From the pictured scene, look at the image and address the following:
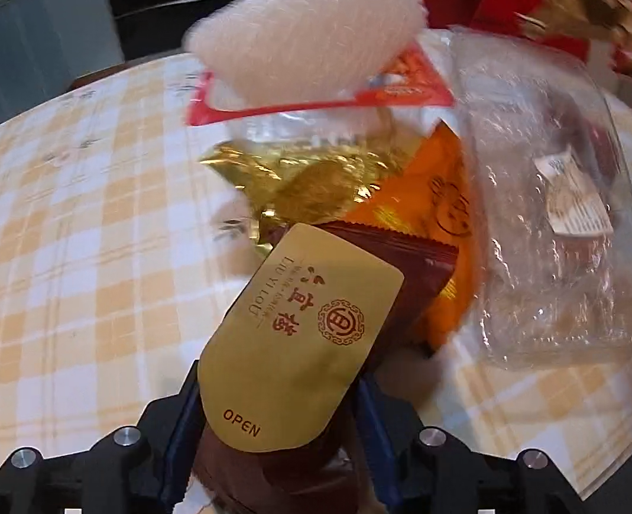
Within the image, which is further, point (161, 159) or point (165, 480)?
point (161, 159)

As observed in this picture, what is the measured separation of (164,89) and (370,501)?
0.421m

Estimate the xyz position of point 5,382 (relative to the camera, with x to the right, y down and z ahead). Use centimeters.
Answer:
(-17.5, 7.1, 14.1)

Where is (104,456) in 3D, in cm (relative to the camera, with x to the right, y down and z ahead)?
(-4.5, 4.3, 6.0)

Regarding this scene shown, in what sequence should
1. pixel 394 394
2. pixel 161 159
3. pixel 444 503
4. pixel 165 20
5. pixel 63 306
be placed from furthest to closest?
pixel 165 20 → pixel 161 159 → pixel 63 306 → pixel 394 394 → pixel 444 503

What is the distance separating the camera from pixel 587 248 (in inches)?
5.79

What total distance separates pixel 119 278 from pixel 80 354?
0.167 feet

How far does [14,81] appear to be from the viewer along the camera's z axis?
965mm

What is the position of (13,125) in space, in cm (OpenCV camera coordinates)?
(-41.6, -19.5, 35.5)

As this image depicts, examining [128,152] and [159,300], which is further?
[128,152]

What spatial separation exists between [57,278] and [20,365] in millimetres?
62

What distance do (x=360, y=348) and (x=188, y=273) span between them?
122mm

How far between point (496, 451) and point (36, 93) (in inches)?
73.46

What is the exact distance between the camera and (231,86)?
0.170 metres

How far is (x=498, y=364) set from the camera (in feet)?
0.524

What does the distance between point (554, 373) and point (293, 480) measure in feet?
0.475

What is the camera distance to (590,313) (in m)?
0.153

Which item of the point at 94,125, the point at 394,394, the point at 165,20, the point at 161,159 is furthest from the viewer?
the point at 165,20

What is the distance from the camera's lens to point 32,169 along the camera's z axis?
272 millimetres

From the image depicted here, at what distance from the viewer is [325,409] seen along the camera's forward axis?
96mm

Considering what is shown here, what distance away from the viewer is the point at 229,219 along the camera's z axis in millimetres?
219

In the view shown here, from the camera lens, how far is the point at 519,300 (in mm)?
155

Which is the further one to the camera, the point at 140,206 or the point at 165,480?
the point at 140,206
